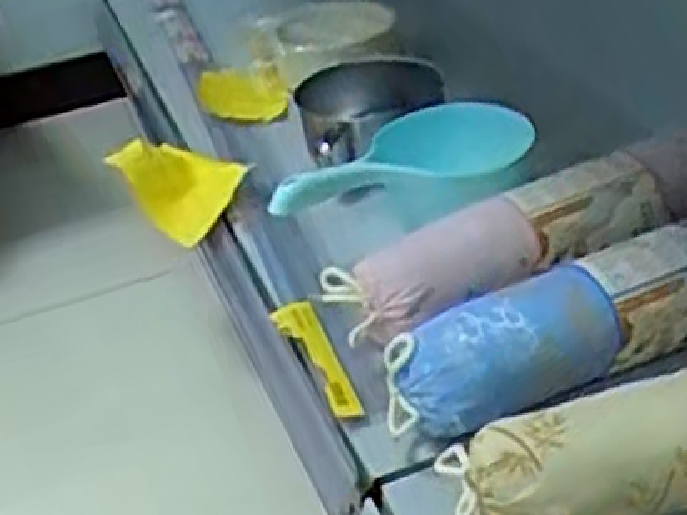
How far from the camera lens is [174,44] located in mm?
1440

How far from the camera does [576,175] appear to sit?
0.832 metres

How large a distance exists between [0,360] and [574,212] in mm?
747

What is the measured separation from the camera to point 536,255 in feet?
2.628

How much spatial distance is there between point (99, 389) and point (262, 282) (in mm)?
322

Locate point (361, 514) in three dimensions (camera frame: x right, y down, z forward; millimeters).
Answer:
(11, 167, 700)

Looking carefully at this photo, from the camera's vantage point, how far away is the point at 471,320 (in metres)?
0.681

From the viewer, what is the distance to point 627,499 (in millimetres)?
587

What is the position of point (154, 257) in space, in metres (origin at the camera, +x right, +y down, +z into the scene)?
(-0.202, 0.000, 1.167)

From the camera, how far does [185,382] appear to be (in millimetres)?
1305

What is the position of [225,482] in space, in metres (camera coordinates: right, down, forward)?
(-0.148, 0.284, 1.366)

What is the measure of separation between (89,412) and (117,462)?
8.1cm

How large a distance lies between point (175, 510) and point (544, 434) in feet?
2.960

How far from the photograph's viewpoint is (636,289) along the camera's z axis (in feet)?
2.293

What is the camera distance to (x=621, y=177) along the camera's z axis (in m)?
0.827

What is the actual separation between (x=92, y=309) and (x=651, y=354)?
2.400 feet

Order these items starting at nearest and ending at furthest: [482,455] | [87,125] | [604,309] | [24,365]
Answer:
1. [482,455]
2. [604,309]
3. [24,365]
4. [87,125]

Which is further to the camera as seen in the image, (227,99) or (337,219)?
(227,99)

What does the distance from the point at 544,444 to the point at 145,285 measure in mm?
707

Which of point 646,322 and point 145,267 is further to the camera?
point 145,267

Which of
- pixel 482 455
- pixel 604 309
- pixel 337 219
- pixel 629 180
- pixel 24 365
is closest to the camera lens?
pixel 482 455

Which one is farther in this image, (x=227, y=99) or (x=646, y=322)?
(x=227, y=99)

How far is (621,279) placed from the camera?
69.8cm
